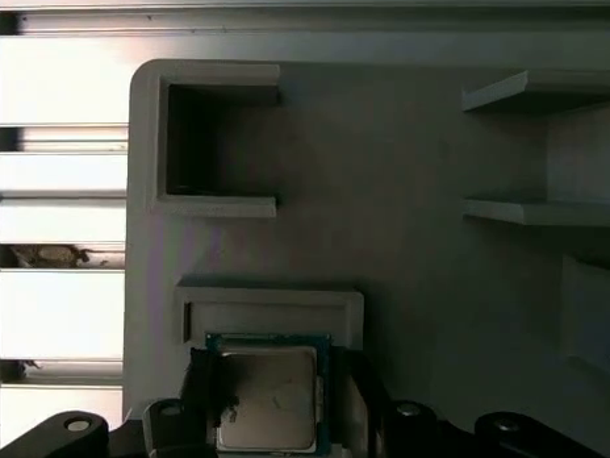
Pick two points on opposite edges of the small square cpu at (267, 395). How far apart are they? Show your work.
True size ~ 3.4 cm
Endpoints: (267, 453), (268, 336)
Size in pixels = sqrt((268 - 267)**2 + (453 - 336)**2) = 117 px
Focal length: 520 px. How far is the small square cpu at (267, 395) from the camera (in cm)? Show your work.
Distance = focal length * true size / size in pixels = 520 * 3.4 / 117 = 15.1 cm
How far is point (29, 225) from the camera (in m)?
0.18
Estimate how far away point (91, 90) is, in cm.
17.5
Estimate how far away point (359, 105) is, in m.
0.17
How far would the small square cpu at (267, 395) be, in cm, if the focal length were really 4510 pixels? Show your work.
Distance = focal length * true size / size in pixels = 4510 * 3.4 / 117 = 131.1 cm
